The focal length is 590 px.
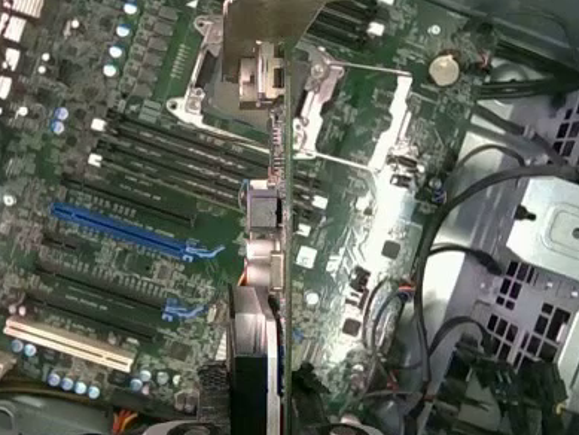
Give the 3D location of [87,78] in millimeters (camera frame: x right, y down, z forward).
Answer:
(-130, -90, 365)

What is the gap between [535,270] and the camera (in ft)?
1.272

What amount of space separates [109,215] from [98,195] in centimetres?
1.4

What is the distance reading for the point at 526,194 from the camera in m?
0.326

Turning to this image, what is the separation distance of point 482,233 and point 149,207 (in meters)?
0.230

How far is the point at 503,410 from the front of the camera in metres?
0.341

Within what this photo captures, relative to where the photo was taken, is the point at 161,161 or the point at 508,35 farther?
the point at 508,35

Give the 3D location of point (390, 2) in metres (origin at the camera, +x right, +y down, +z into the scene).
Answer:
(0.063, -0.135, 0.373)

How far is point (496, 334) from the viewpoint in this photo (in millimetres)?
407

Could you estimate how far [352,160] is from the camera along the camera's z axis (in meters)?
0.392

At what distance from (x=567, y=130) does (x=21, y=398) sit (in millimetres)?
399

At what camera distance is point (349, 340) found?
40.3 cm

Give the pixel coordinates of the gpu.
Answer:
(264, 324)

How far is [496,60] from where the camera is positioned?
413 mm

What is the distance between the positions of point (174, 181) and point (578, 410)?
0.876 feet

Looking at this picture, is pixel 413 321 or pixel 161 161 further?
pixel 413 321

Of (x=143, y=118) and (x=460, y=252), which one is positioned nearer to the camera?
(x=143, y=118)

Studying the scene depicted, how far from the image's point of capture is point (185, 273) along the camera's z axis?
384 millimetres
